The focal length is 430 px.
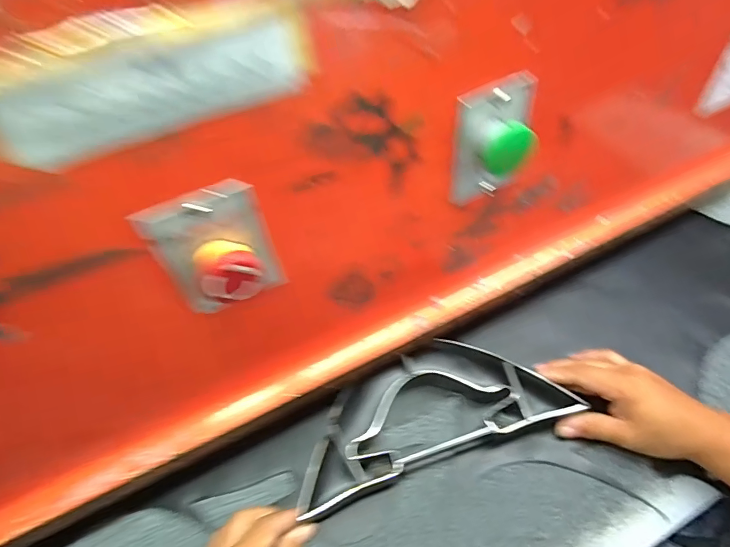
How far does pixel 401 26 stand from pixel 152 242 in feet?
0.605

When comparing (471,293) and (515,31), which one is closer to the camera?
(515,31)

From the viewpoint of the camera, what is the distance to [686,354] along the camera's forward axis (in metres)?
0.454

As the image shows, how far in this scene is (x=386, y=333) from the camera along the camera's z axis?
0.423 m

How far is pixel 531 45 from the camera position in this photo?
27.7 centimetres

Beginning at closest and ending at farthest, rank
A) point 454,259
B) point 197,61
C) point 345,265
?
1. point 197,61
2. point 345,265
3. point 454,259

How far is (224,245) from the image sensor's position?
0.276m

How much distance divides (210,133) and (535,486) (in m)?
0.389

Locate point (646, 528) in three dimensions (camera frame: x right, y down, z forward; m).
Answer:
(0.235, 0.213, 0.356)

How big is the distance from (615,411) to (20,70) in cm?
47.1

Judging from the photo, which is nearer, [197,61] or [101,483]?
[197,61]

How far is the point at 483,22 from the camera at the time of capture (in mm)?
250

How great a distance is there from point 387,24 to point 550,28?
123 mm

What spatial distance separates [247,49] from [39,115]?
0.307ft

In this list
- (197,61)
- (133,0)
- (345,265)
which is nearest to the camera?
(133,0)

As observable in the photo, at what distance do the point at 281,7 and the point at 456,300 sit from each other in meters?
0.315

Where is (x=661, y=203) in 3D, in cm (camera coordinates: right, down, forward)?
(35.1, -8.3, 50.5)

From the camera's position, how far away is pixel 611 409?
388 mm

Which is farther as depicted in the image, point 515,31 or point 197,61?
point 515,31

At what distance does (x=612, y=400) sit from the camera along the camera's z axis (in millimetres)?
383

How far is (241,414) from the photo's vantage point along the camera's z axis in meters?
0.385

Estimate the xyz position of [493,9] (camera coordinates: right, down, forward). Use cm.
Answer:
(7.5, -15.4, 24.8)

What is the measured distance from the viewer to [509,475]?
0.392 metres
